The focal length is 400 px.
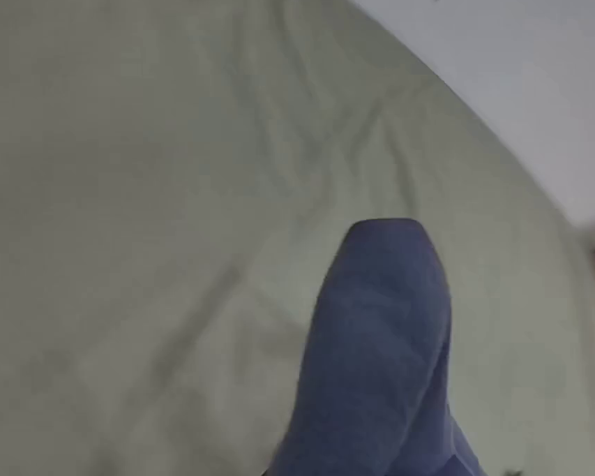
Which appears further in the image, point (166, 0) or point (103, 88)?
point (166, 0)

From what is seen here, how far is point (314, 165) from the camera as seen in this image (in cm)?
35.8

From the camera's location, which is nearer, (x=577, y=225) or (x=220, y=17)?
(x=220, y=17)

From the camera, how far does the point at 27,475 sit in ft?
0.385

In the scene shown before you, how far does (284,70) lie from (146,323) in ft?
1.188

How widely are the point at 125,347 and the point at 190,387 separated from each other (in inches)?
1.47

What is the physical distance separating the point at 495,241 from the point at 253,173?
0.381 metres

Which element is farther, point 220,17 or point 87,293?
point 220,17

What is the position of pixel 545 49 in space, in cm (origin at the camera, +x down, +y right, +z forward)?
(-50.1, 60.7, 81.2)

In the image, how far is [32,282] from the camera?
0.167 meters

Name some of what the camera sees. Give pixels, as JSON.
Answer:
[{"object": "cloth", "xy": [357, 414]}]

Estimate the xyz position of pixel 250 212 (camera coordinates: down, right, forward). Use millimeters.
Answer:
(-18, -32, 276)

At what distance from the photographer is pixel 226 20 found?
45.6cm

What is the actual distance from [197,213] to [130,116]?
0.312 feet

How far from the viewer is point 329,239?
30.5 cm

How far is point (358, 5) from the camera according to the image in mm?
896

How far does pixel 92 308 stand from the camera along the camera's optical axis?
0.582 ft

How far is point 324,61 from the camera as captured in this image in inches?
21.56
